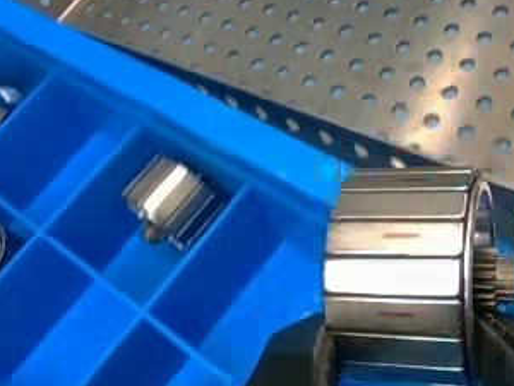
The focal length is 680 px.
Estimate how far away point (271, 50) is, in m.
0.338
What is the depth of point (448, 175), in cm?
10.5
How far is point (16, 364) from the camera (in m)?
0.238
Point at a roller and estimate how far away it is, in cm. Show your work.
Location: (400, 275)
Endpoints: (422, 168), (422, 383)
Apparent size = 383 - 168 = 215 px
Physical size ≈ 3.2 cm
Distance from the camera = focal length · physical size / apparent size = 680 · 3.2 / 215 = 10.1 cm
